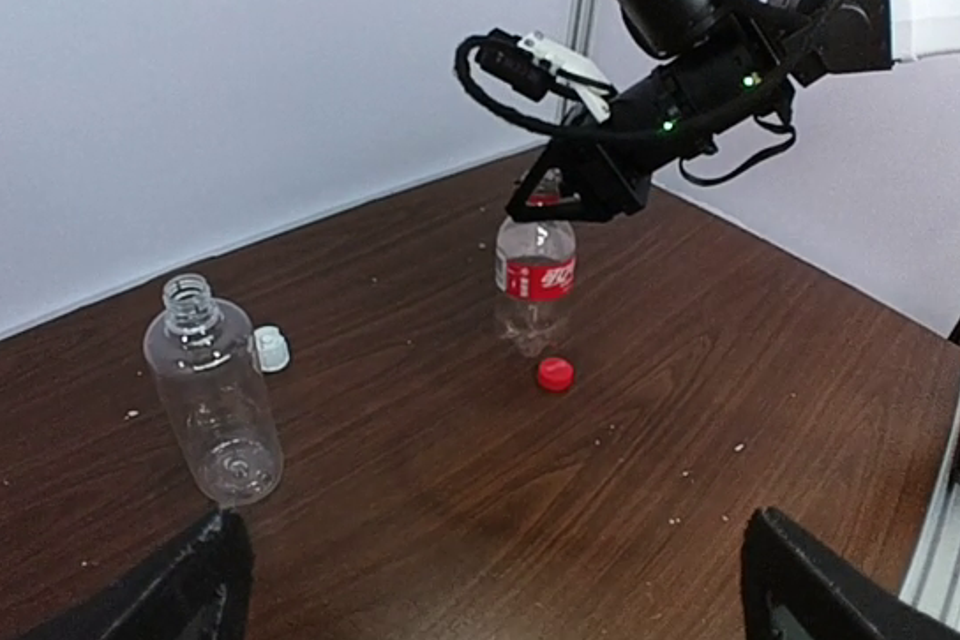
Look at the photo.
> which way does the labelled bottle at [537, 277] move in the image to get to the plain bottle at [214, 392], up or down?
down
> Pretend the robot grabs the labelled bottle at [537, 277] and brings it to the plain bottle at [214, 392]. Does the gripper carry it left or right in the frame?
left
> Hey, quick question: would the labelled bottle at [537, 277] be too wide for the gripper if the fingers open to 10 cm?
No
